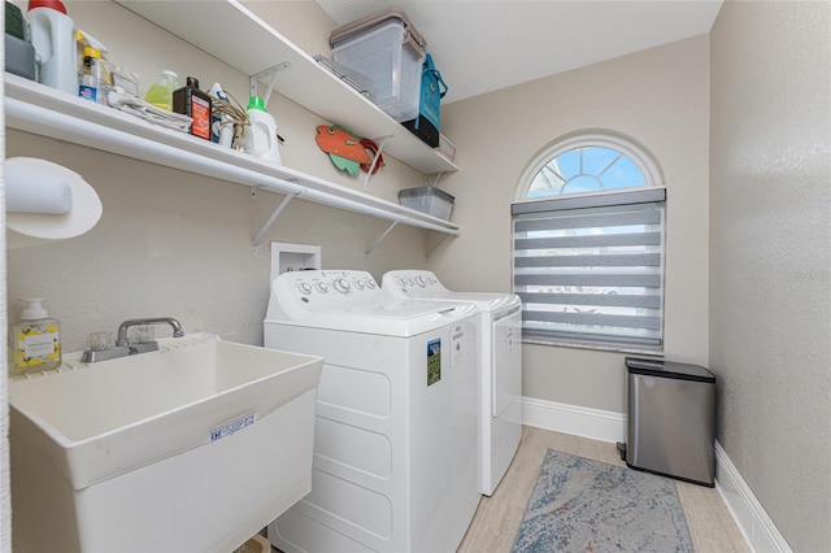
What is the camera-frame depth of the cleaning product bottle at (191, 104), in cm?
106.7
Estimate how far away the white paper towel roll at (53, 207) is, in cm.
44.0
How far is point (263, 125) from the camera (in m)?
1.31
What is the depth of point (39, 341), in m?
0.84
